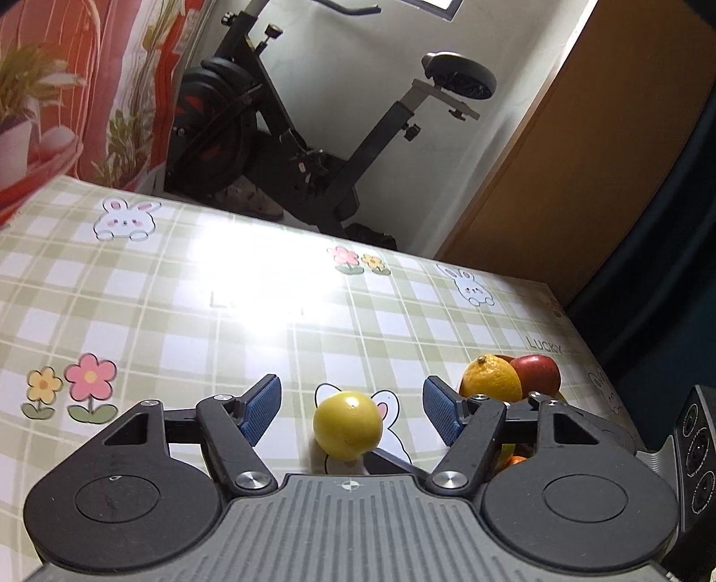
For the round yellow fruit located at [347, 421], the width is 4 centimeters.
